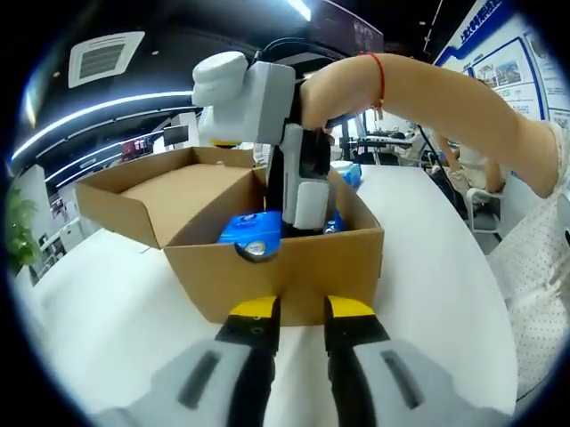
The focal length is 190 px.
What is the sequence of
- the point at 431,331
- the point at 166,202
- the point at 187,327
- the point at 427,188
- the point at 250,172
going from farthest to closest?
the point at 427,188 > the point at 250,172 > the point at 166,202 > the point at 187,327 > the point at 431,331

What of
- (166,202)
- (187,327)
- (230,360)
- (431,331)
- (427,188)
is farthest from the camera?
(427,188)

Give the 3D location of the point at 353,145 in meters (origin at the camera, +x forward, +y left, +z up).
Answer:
(0.806, -0.254, 0.332)

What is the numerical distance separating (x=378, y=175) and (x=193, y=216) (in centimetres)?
56.5

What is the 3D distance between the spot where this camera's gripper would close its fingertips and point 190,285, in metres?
0.086

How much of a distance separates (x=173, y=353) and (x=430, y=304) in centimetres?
24.4

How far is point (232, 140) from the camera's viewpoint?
120 millimetres

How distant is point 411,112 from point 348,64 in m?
0.068

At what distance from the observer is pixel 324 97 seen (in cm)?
11.3

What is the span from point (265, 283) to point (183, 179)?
229mm

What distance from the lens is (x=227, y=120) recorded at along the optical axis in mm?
108

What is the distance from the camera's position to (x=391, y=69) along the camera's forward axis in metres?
0.101

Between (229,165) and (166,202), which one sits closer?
(166,202)

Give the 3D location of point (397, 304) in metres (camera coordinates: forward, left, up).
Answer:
(0.143, -0.092, -0.082)

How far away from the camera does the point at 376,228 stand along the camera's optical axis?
107 millimetres

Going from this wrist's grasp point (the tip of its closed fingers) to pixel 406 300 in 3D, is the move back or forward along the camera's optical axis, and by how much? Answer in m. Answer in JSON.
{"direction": "forward", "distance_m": 0.020}

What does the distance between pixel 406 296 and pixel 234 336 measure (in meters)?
0.158

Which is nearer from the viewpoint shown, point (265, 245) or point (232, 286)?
point (232, 286)

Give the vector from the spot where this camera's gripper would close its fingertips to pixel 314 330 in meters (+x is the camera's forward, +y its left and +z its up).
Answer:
(0.013, -0.016, -0.046)

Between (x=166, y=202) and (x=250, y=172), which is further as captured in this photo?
(x=250, y=172)

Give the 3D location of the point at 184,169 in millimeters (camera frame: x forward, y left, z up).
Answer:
(305, 219, 91)

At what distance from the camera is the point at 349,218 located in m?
0.200

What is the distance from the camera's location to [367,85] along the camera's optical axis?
0.110 meters

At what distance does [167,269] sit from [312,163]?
0.856 feet

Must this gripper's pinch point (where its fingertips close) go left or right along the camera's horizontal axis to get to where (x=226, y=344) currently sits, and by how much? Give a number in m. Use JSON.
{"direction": "left", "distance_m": 0.028}

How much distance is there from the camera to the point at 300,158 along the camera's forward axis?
0.118 metres

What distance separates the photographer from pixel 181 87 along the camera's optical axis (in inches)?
112.61
